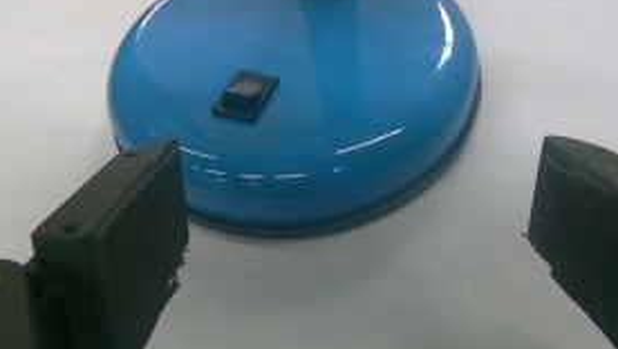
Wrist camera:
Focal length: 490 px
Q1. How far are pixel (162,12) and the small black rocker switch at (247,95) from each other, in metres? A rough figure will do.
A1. ~0.07m

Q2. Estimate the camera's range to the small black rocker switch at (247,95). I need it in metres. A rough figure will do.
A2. Somewhere near 0.16m.

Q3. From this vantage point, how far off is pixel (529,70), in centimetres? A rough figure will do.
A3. It's roughly 19cm from the lens.

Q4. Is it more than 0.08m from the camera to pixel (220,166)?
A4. yep

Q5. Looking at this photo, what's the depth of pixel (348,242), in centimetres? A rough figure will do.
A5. About 15cm.

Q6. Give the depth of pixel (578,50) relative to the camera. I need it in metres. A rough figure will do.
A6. 0.20m, roughly.

